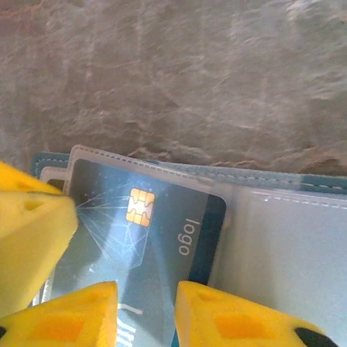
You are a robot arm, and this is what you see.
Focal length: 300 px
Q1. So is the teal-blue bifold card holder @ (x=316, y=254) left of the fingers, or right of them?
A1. right

